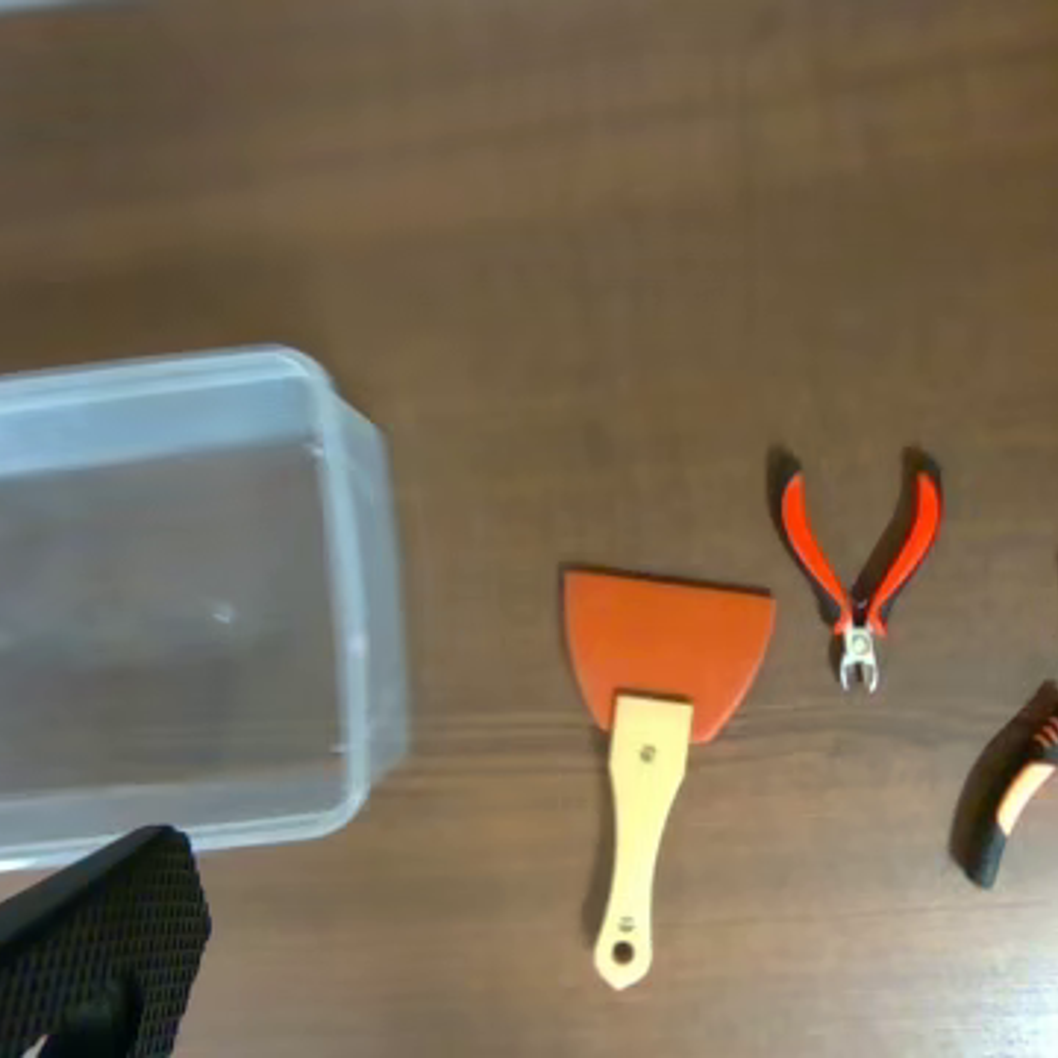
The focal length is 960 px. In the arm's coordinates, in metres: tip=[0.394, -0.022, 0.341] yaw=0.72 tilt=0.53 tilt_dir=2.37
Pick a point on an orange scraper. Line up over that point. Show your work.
Orange scraper: pixel (668, 636)
Spot straight below the gripper: (683, 675)
Gap right in the picture: about -0.007 m
Gap up in the picture: about 0.018 m
Picture right, in the arm's axes = (cos(yaw), sin(yaw)) = (cos(0.72), sin(0.72)) = (0.752, 0.659)
Picture up, in the arm's axes = (-sin(yaw), cos(yaw)) = (-0.659, 0.752)
Move = gap right * picture right + gap up * picture up = -0.007 * (0.752, 0.659) + 0.018 * (-0.659, 0.752) = (-0.017, 0.009) m
New position = tip + move = (0.394, -0.022) + (-0.017, 0.009) = (0.377, -0.013) m
Length of the move = sqrt((-0.017)^2 + 0.009^2) = 0.019 m
Lined up before moving (within 0.02 m)? 0.019 < 0.02, so yes
